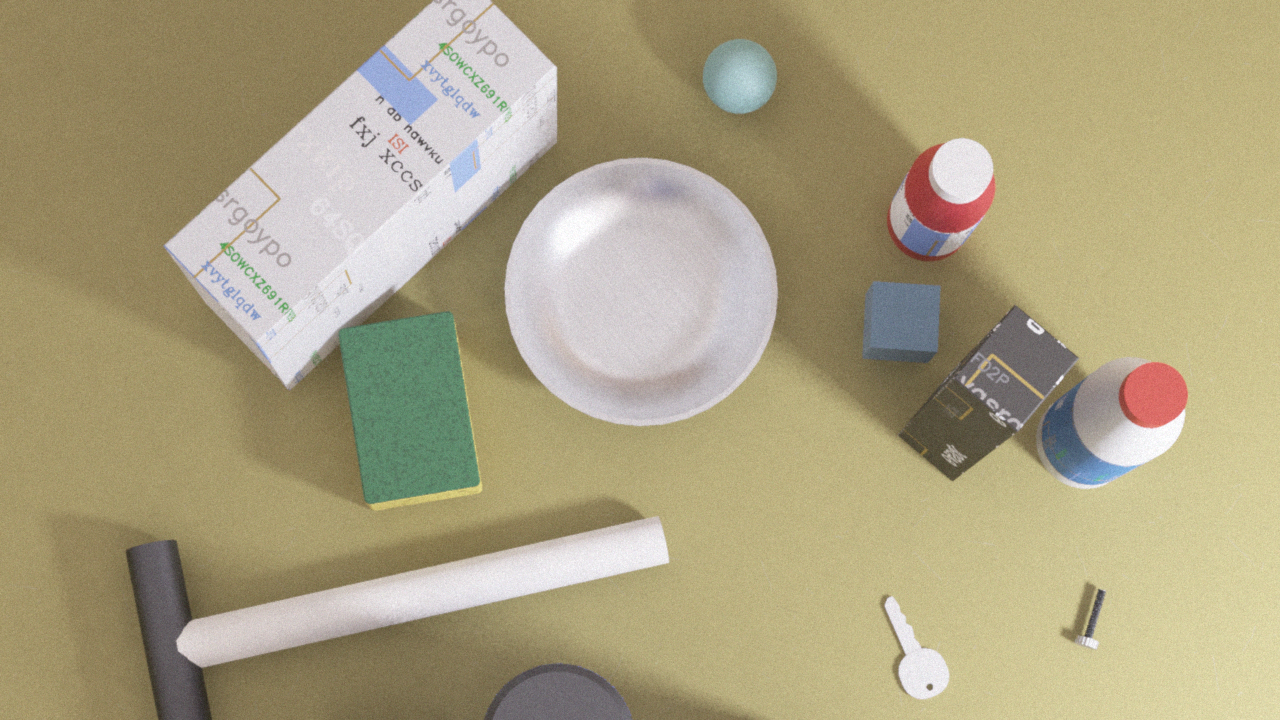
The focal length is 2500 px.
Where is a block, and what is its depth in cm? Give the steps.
Pixel: (901, 322)
Endpoints: (899, 360), (903, 283)
Size in pixels = sqrt((903 - 899)**2 + (360 - 283)**2) = 77 px
Actual size ~ 4.1 cm
Distance from the camera = focal length * actual size / size in pixels = 2500 * 4.1 / 77 = 133.1 cm
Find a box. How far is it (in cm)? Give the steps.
Pixel: (372, 183)
Endpoints: (223, 320), (527, 38)
Size in pixels = sqrt((527 - 223)**2 + (320 - 38)**2) = 415 px
Actual size ~ 20.0 cm
Distance from the camera = focal length * actual size / size in pixels = 2500 * 20.0 / 415 = 120.5 cm
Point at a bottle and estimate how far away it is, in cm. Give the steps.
Pixel: (1112, 422)
Endpoints: (1086, 377), (1139, 465)
Size in pixels = sqrt((1139 - 1086)**2 + (465 - 377)**2) = 103 px
Actual size ~ 5.0 cm
Distance from the camera = focal length * actual size / size in pixels = 2500 * 5.0 / 103 = 121.4 cm
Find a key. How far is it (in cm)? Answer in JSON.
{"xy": [916, 659], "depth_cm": 131.1}
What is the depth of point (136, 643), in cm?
130.3
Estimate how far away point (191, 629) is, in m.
1.282
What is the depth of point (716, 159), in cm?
135.6
